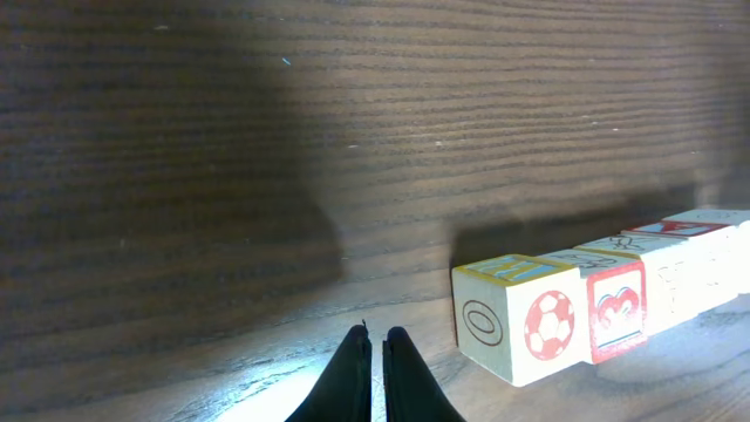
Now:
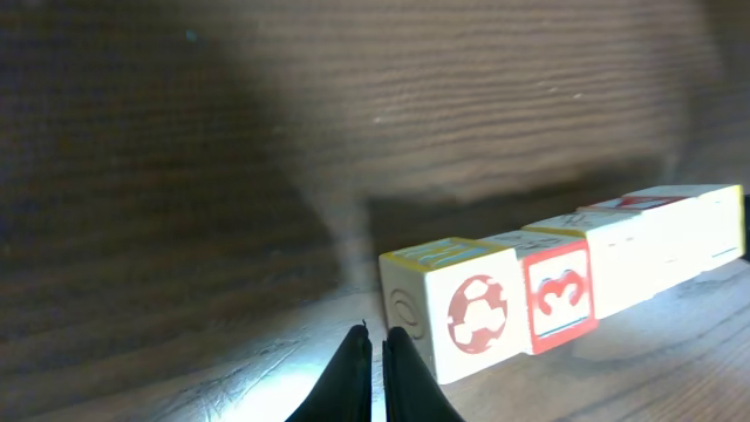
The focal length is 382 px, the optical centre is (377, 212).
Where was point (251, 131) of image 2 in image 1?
[330, 148]
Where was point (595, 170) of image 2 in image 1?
[628, 199]
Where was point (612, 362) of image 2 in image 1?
[635, 384]
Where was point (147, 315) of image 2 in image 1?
[230, 310]
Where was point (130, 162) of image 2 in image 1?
[227, 170]
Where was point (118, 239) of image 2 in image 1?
[212, 239]
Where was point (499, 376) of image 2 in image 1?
[531, 390]
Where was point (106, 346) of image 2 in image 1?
[193, 335]
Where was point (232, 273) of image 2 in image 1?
[305, 276]
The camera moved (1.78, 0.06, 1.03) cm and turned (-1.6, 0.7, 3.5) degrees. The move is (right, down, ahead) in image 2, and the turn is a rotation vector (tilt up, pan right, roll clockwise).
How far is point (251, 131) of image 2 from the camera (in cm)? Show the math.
Match in image 1: (330, 148)
Lens distortion: small
With the camera's turn undone = (330, 148) rotated by (1.6, -0.7, -3.5) degrees = (321, 140)
Parallax in x = 321 − 251 = 70 px
Pixels from centre = 321 − 377 = -56 px
Depth = (focal length × move right − pixels from centre × move ahead) ÷ parallax = (382 × 1.78 − (-56) × 1.03) ÷ 70 = (679.96 − (-57.68)) ÷ 70 = 737.64 ÷ 70 = 10.5 cm
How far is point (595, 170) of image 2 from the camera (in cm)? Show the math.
Match in image 1: (628, 199)
Lens distortion: small
With the camera's turn undone = (628, 199) rotated by (1.6, -0.7, -3.5) degrees = (620, 173)
Parallax in x = 620 − 595 = 25 px
Pixels from centre = 620 − 377 = 243 px
Depth = (focal length × move right − pixels from centre × move ahead) ÷ parallax = (382 × 1.78 − 243 × 1.03) ÷ 25 = (679.96 − 250.29) ÷ 25 = 429.67 ÷ 25 = 17.2 cm
